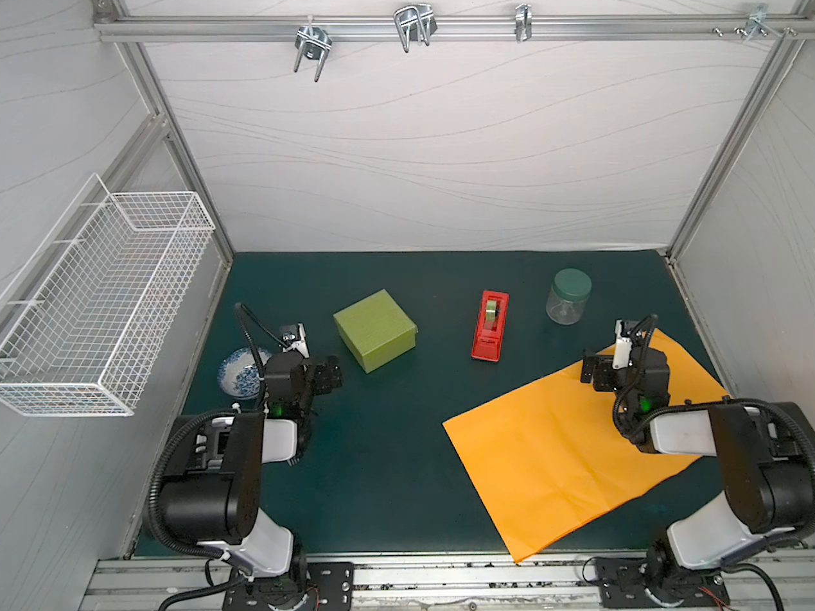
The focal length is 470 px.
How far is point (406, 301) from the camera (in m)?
1.048
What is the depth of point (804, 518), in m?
0.465
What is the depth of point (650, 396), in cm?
75.6
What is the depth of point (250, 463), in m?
0.484
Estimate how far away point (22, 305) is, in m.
0.618
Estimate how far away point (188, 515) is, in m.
0.447
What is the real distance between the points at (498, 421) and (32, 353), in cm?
76.6
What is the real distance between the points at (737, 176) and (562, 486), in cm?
77.7
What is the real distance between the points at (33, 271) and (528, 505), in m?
0.854
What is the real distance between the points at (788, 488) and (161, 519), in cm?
60.9
